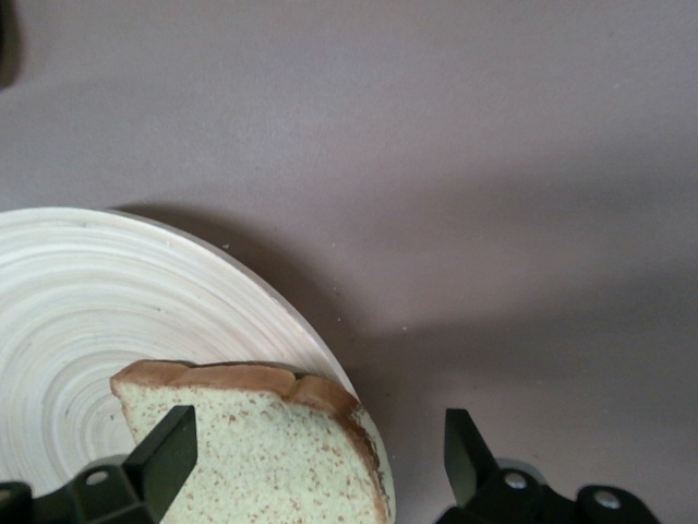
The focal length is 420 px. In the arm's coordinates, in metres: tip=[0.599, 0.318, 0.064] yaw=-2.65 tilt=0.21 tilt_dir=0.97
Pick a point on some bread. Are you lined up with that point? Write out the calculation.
Bread: at (263, 459)
Where the gripper would land: (332, 399)
Offset right in the image ≈ -0.036 m
Offset up in the image ≈ -0.037 m
Image right, in the arm's axes = (cos(yaw), sin(yaw)) = (cos(-2.65), sin(-2.65)) = (-0.882, -0.472)
Image up, in the arm's axes = (-sin(yaw), cos(yaw)) = (0.472, -0.882)
Move = offset right × image right + offset up × image up = -0.036 × (-0.882, -0.472) + (-0.037) × (0.472, -0.882) = (0.014, 0.050) m
New position = tip + move = (0.599, 0.318) + (0.014, 0.050) = (0.613, 0.368) m
Distance to move = √(0.014² + 0.050²) = 0.052 m
Lined up (within 0.02 m)? 0.052 ≥ 0.02, so no
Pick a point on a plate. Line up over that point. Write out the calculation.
Plate: at (75, 318)
Where the gripper would land: (332, 399)
Offset right in the image ≈ -0.148 m
Offset up in the image ≈ 0.018 m
Image right, in the arm's axes = (cos(yaw), sin(yaw)) = (cos(-2.65), sin(-2.65)) = (-0.882, -0.472)
Image up, in the arm's axes = (-sin(yaw), cos(yaw)) = (0.472, -0.882)
Move = offset right × image right + offset up × image up = -0.148 × (-0.882, -0.472) + 0.018 × (0.472, -0.882) = (0.139, 0.054) m
New position = tip + move = (0.599, 0.318) + (0.139, 0.054) = (0.738, 0.372) m
Distance to move = √(0.139² + 0.054²) = 0.149 m
Already lined up (within 0.02 m)? 0.149 ≥ 0.02, so no
